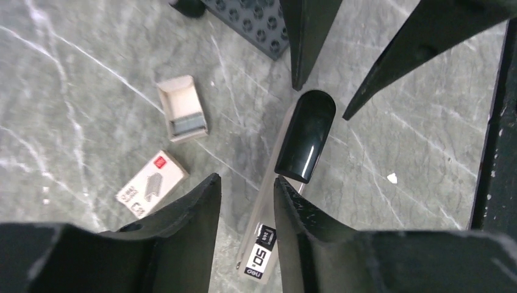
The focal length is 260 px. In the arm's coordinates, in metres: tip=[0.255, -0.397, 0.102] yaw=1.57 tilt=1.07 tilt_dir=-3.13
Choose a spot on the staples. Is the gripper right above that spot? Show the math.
Staples: at (187, 125)
Spot straight below the gripper: (252, 185)
Error right in the picture ≈ -0.059 m
Error up in the picture ≈ 0.051 m
Picture right, in the arm's axes = (cos(yaw), sin(yaw)) = (cos(1.57), sin(1.57)) = (0.001, 1.000)
Picture up, in the arm's axes = (-sin(yaw), cos(yaw)) = (-1.000, 0.001)
Move = error right * picture right + error up * picture up = -0.059 * (0.001, 1.000) + 0.051 * (-1.000, 0.001) = (-0.051, -0.059) m
Target = tip + move = (0.255, -0.397) + (-0.051, -0.059) = (0.204, -0.456) m
Distance to move = sqrt((-0.051)^2 + (-0.059)^2) = 0.078 m
Lined up (within 0.02 m)? 0.078 >= 0.02, so no
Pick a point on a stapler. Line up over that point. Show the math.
Stapler: at (303, 135)
Spot straight below the gripper: (252, 185)
Error right in the picture ≈ 0.035 m
Error up in the picture ≈ 0.031 m
Picture right, in the arm's axes = (cos(yaw), sin(yaw)) = (cos(1.57), sin(1.57)) = (0.001, 1.000)
Picture up, in the arm's axes = (-sin(yaw), cos(yaw)) = (-1.000, 0.001)
Move = error right * picture right + error up * picture up = 0.035 * (0.001, 1.000) + 0.031 * (-1.000, 0.001) = (-0.031, 0.035) m
Target = tip + move = (0.255, -0.397) + (-0.031, 0.035) = (0.224, -0.362) m
Distance to move = sqrt((-0.031)^2 + 0.035^2) = 0.047 m
Already lined up (within 0.02 m)? 0.047 >= 0.02, so no
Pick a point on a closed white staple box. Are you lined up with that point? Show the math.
Closed white staple box: at (151, 183)
Spot straight below the gripper: (252, 185)
Error right in the picture ≈ -0.082 m
Error up in the picture ≈ 0.000 m
Picture right, in the arm's axes = (cos(yaw), sin(yaw)) = (cos(1.57), sin(1.57)) = (0.001, 1.000)
Picture up, in the arm's axes = (-sin(yaw), cos(yaw)) = (-1.000, 0.001)
Move = error right * picture right + error up * picture up = -0.082 * (0.001, 1.000) + 0.000 * (-1.000, 0.001) = (0.000, -0.082) m
Target = tip + move = (0.255, -0.397) + (0.000, -0.082) = (0.255, -0.479) m
Distance to move = sqrt(0.000^2 + (-0.082)^2) = 0.082 m
Lined up (within 0.02 m)? 0.082 >= 0.02, so no
